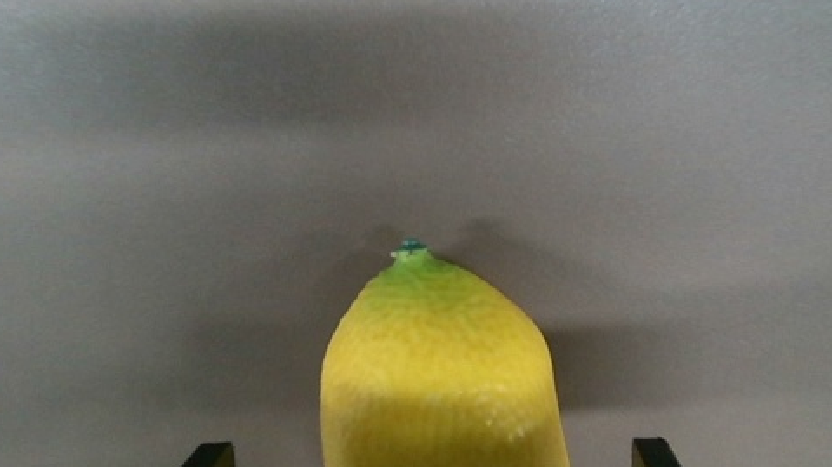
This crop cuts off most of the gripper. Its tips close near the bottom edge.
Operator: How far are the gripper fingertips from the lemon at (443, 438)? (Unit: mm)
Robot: Estimated at 27 mm.
